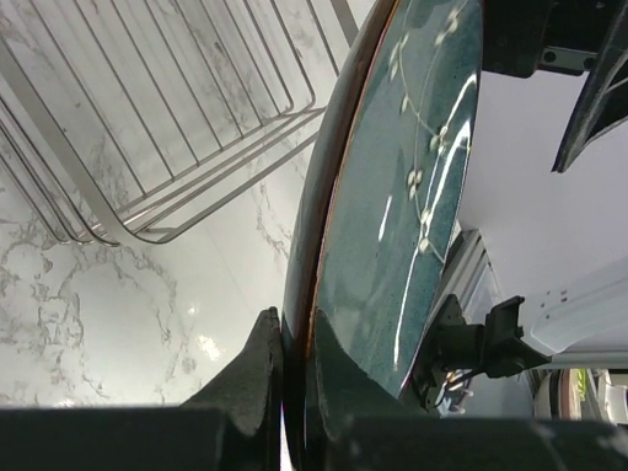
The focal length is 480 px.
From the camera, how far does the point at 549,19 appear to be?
0.842 ft

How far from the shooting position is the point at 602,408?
1.356m

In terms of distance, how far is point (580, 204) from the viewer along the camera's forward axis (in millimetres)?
819

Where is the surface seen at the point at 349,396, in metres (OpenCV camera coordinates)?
(0.006, 0.027, 0.079)

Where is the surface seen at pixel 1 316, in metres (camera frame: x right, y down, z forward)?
(-0.180, 0.047, 0.269)

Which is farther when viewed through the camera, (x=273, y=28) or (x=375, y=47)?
(x=273, y=28)

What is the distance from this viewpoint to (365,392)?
0.266 feet

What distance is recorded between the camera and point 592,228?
825mm

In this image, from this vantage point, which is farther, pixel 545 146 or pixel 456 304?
pixel 545 146

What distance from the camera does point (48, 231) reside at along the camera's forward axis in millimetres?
298

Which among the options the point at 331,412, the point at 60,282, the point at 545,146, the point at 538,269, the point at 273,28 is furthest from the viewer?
the point at 538,269

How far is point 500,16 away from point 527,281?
76.2cm

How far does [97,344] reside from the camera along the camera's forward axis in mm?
310

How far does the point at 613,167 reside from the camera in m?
0.767

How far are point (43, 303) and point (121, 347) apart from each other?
5.9cm

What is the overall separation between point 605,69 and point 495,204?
0.718 metres

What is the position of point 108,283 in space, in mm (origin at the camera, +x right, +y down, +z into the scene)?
(-141, 33, 324)

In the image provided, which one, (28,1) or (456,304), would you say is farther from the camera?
(456,304)

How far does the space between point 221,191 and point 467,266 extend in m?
0.556

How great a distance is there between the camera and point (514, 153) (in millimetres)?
834

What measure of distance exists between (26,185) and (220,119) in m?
0.186

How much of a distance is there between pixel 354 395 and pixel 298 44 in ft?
1.759

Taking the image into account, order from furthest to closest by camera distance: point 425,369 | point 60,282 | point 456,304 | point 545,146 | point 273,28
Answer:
point 545,146 → point 456,304 → point 425,369 → point 273,28 → point 60,282
